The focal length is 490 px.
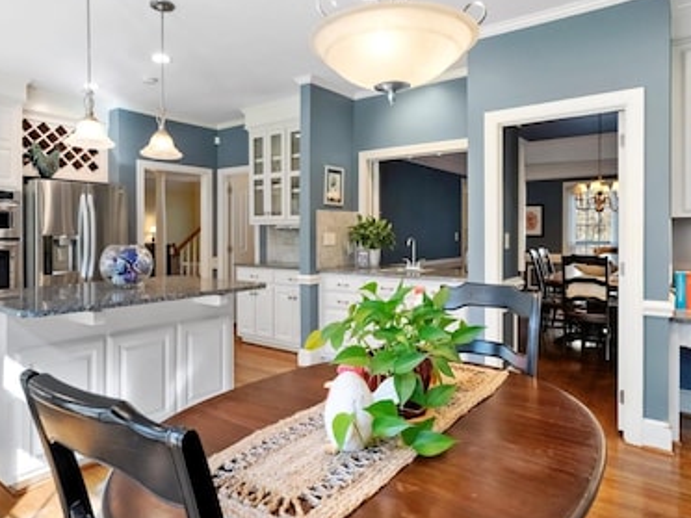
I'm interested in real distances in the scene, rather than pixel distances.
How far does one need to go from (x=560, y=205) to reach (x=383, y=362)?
865cm

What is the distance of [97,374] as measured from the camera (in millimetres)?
2609

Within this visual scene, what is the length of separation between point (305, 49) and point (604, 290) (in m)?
3.36

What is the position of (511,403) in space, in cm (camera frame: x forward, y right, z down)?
(150, 48, 43)

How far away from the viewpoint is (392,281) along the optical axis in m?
4.36

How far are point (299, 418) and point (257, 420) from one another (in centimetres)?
12

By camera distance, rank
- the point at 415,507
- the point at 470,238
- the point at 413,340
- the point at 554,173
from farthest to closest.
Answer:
the point at 554,173
the point at 470,238
the point at 413,340
the point at 415,507

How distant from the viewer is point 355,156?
5159mm

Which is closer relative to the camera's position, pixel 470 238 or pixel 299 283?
pixel 470 238

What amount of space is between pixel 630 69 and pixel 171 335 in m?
3.15

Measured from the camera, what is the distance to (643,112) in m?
2.91

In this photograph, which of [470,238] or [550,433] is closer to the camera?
[550,433]

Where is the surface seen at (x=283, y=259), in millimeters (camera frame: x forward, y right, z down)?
(5827, -763, -8)

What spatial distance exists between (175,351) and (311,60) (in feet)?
8.48

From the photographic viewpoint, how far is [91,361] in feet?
8.45

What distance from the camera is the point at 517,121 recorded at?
3346mm

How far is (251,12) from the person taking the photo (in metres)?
3.13

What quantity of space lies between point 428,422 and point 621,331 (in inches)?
94.5

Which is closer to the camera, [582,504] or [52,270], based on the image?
[582,504]

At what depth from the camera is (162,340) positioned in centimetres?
292

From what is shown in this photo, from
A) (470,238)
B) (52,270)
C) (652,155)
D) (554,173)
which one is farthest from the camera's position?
(554,173)

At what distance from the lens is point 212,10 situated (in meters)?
3.07

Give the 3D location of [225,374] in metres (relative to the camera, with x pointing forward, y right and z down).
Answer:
(3.30, -0.82, 0.77)
